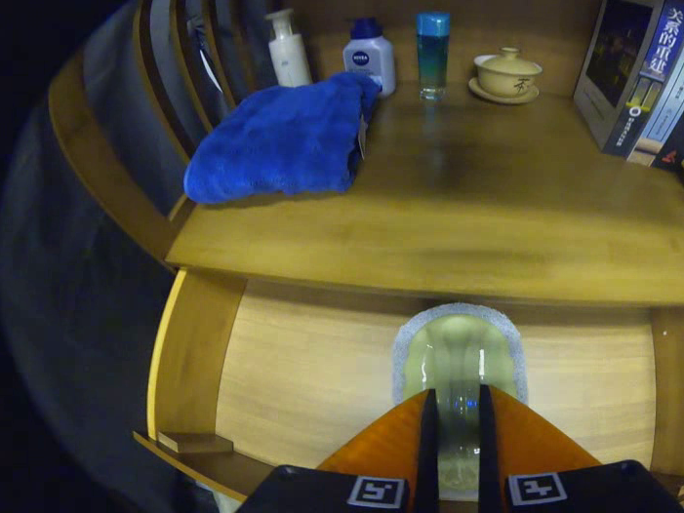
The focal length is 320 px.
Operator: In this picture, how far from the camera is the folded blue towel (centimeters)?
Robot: 26.1 cm
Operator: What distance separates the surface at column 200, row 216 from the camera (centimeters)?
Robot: 32.3 cm
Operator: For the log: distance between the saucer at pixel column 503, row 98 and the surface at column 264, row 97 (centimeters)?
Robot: 28.7 cm
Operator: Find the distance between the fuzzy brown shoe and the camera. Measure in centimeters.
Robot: Fuzzy brown shoe not visible
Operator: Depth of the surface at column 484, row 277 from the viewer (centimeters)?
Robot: 20.5 cm
